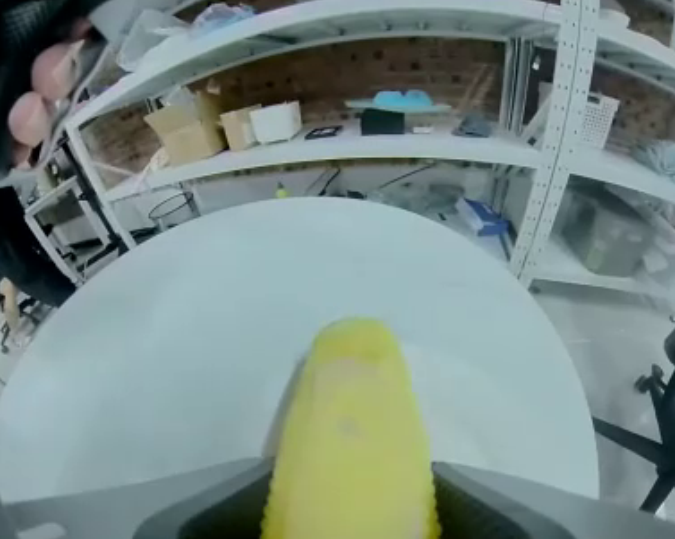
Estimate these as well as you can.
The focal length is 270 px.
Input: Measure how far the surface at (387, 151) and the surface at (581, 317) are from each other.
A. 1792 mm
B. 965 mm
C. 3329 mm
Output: B. 965 mm
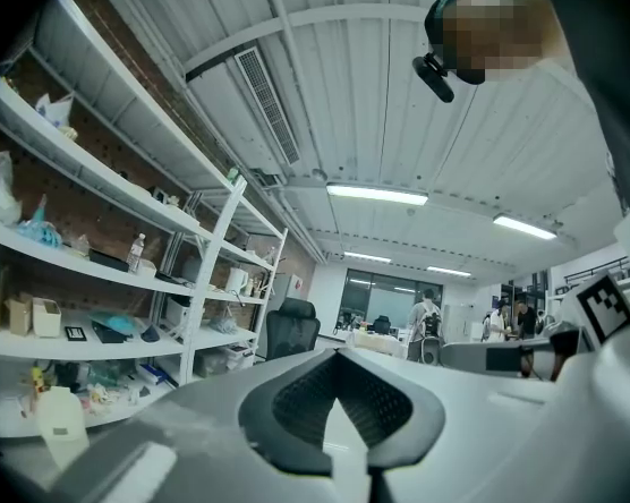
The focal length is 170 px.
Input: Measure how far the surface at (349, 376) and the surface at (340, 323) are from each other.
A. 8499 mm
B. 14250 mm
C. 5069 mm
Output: C. 5069 mm
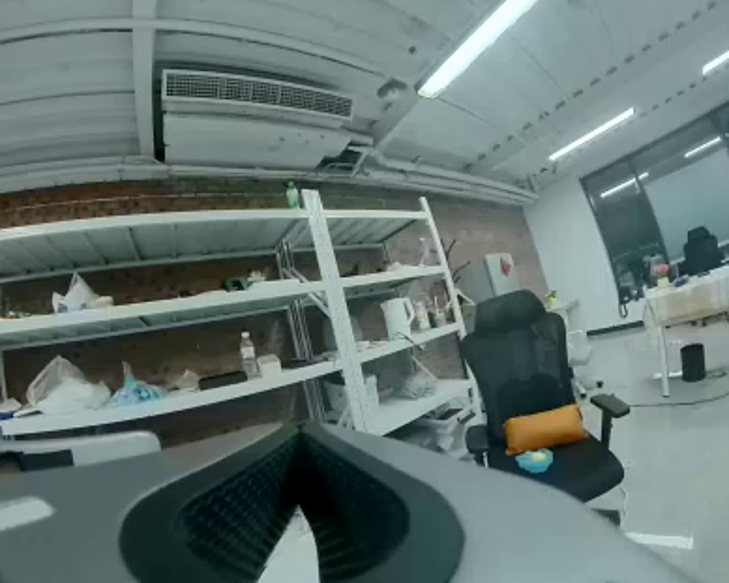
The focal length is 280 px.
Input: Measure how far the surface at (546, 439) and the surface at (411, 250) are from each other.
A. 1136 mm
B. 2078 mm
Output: B. 2078 mm
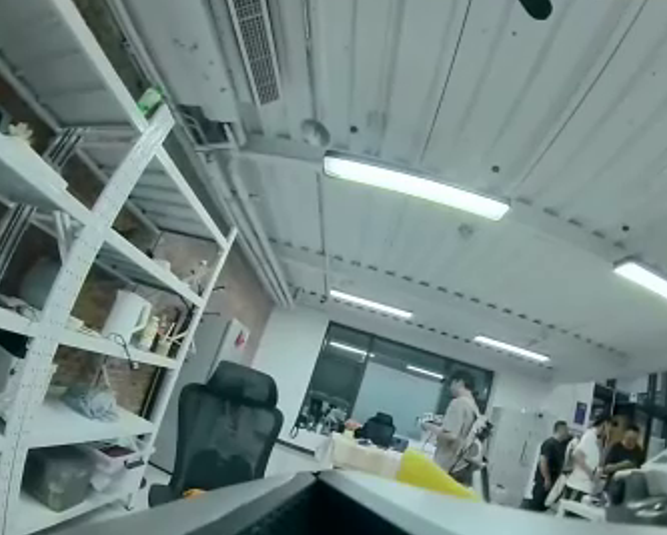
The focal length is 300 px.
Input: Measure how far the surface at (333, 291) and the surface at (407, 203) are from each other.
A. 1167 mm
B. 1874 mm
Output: B. 1874 mm
